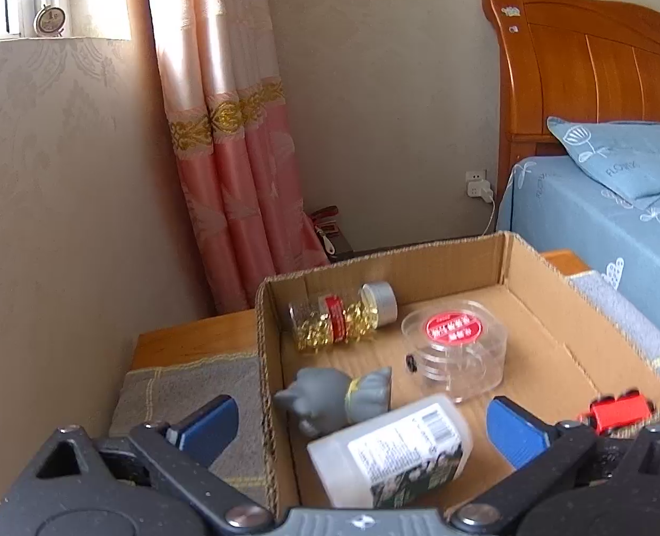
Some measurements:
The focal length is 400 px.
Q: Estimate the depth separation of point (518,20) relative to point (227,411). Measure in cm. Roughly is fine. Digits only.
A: 87
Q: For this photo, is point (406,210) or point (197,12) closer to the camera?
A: point (197,12)
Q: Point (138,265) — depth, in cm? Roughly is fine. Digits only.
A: 48
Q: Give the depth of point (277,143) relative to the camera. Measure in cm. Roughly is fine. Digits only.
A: 96
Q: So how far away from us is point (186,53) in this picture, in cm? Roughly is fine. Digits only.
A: 50
